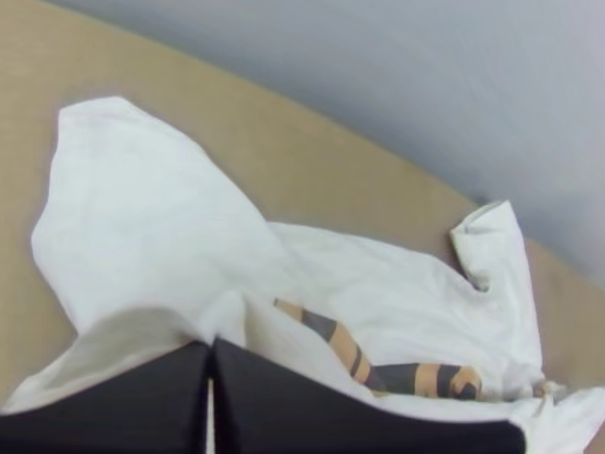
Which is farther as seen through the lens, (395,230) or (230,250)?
(395,230)

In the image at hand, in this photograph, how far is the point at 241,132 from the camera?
36.6 cm

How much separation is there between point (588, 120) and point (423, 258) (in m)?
0.249

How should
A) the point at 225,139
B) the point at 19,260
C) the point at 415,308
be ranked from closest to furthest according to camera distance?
the point at 19,260
the point at 225,139
the point at 415,308

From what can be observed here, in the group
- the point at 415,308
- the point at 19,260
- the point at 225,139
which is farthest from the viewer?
the point at 415,308

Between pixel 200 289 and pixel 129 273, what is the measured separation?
0.043 m

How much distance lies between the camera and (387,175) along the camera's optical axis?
17.58 inches

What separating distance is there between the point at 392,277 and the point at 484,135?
0.660 ft

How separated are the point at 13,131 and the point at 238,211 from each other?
0.166 m

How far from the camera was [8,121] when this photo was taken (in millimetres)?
263

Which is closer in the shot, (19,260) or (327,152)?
(19,260)

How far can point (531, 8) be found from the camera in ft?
1.045

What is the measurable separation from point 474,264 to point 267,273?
235mm

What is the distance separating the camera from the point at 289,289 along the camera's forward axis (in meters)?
0.297

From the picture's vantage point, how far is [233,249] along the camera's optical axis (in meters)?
0.287

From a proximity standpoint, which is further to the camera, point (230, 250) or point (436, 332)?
point (436, 332)

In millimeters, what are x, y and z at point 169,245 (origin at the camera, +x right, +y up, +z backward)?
(-81, -11, -273)

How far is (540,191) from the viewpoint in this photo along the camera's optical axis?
55.2 centimetres

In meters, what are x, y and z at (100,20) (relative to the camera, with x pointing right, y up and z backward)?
(-0.169, 0.183, -0.344)

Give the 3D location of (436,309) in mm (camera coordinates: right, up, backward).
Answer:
(127, -75, -412)

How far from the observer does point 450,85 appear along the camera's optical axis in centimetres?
41.3

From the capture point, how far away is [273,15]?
351 millimetres

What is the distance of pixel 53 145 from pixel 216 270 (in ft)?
0.468
